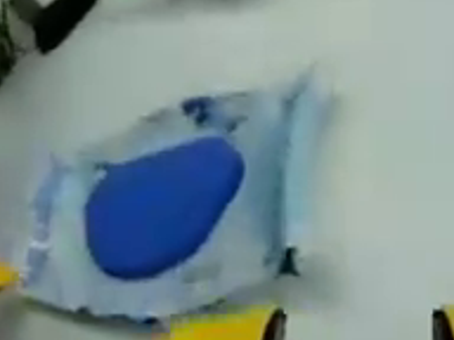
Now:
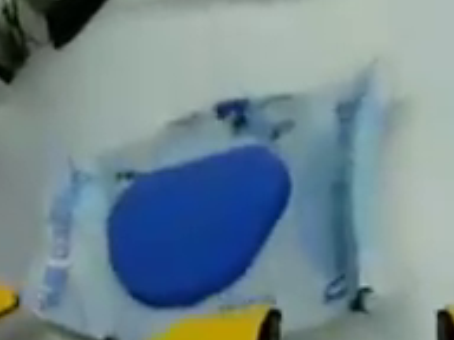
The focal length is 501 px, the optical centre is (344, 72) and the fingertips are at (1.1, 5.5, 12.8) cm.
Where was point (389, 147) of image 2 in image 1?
[325, 137]
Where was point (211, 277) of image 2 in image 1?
[171, 252]
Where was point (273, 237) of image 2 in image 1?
[225, 216]
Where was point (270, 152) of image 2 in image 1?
[227, 143]
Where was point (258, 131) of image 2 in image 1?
[218, 124]
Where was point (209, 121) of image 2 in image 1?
[176, 117]
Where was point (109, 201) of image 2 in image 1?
[87, 190]
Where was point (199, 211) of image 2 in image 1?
[164, 194]
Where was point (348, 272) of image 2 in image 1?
[281, 241]
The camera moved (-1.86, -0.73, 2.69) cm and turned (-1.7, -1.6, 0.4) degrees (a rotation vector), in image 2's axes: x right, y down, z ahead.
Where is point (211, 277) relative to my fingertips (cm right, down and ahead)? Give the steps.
In image 1: (171, 252)
Lens distortion: significant, but it mostly cancels in the depth
Without the rotation = (171, 252) rotated by (1.7, 1.6, -0.4) degrees = (189, 235)
Shift in y = 235 - 277 = -42 px
Pixels from centre = 235 - 72 = 163 px
Depth = (focal length * move down - pixels from centre * move ahead) / shift = (501 * (-0.73) - 163 * 2.69) / (-42) = (-365.73 - 438.47) / (-42) = -804.2 / (-42) = 19.1 cm
Right of the camera ~ -5.5 cm
Down from the camera ~ 8.5 cm
Offset = (right, down, depth) - fingertips = (-5.5, 8.5, 19.1) - (1.1, 5.5, 12.8) = (-6.6, 3.0, 6.3) cm
If I closed now, would that point be between the fingertips? no
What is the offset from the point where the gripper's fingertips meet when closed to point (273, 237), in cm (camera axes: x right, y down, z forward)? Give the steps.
In image 1: (225, 216)
Lens distortion: significant, but it mostly cancels in the depth
Without the rotation = (225, 216) rotated by (1.7, 1.6, -0.4) degrees = (242, 200)
Shift in y = 200 - 237 = -37 px
Pixels from centre = 200 - 72 = 128 px
Depth = (focal length * move down - pixels from centre * move ahead) / shift = (501 * (-0.73) - 128 * 2.69) / (-37) = (-365.73 - 344.32) / (-37) = -710.05 / (-37) = 19.2 cm
Right of the camera ~ -2.9 cm
Down from the camera ~ 6.6 cm
Offset = (right, down, depth) - fingertips = (-2.9, 6.6, 19.2) - (1.1, 5.5, 12.8) = (-4.0, 1.1, 6.4) cm
If I closed now, would that point be between the fingertips? no
